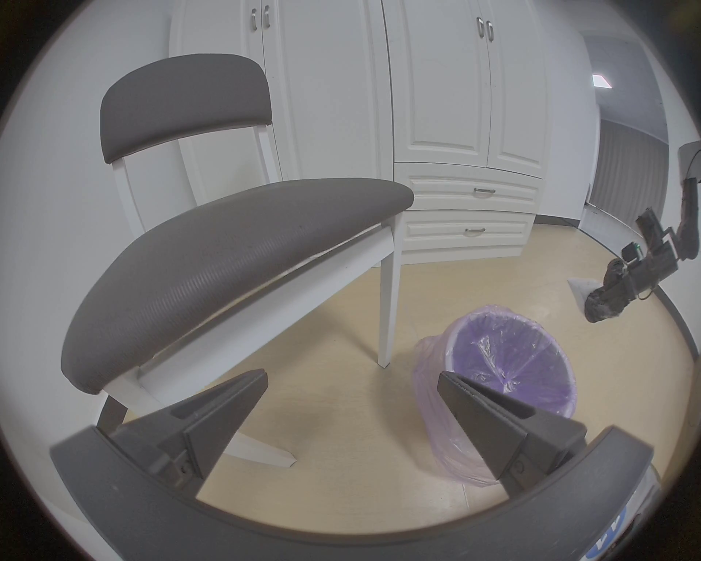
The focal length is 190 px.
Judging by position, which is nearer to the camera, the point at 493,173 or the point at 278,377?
the point at 278,377

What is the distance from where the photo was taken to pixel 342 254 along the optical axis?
0.197 m

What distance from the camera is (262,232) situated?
124 mm

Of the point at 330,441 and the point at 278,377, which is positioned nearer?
the point at 330,441

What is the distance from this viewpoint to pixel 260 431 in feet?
1.146

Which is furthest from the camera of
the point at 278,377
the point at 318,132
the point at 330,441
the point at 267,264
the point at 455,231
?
the point at 455,231

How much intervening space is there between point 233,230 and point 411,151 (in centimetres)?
66.8

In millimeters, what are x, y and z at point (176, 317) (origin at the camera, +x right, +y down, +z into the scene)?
(-88, 18, 75)

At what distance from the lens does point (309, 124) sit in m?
0.503

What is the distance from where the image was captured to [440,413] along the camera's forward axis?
8.75 inches

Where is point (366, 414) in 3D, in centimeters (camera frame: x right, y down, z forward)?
(3.8, 30.7, 38.0)

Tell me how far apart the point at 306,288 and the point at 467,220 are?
82.9 centimetres

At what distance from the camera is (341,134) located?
1.738 ft

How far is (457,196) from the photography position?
656 mm

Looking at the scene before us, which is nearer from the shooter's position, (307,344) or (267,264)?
(267,264)

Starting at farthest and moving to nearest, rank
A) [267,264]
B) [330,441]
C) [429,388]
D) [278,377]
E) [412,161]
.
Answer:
[412,161] > [278,377] > [330,441] > [429,388] > [267,264]

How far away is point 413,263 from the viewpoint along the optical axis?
2.859 ft

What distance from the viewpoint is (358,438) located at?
0.338 meters

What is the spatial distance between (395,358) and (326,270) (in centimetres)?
41.4

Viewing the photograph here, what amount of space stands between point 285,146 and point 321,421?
0.810 metres

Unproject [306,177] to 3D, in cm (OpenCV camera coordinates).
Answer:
(-15.1, -36.8, 61.4)

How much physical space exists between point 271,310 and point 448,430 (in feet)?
0.901

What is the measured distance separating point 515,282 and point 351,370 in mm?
811
